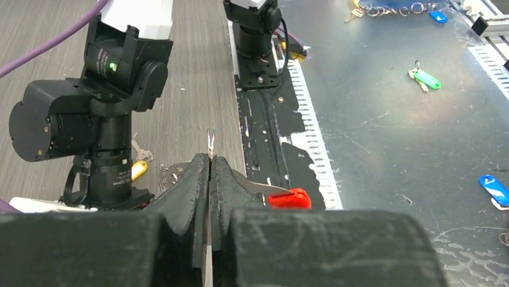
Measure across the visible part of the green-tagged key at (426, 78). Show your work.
True size ≈ 5.0 cm
Edge pixels: (414, 72), (440, 86)
Size in pixels = √((440 − 414)² + (86 − 72)²) = 30 px
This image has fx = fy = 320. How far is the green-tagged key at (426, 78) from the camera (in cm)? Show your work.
Depth = focal length × true size / size in pixels = 320 × 5.0 / 30 = 53.3 cm
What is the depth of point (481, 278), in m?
0.385
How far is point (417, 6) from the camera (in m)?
0.703
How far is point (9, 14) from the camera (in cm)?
75.3
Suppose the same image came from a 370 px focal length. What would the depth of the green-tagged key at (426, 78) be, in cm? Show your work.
Depth = focal length × true size / size in pixels = 370 × 5.0 / 30 = 61.7 cm
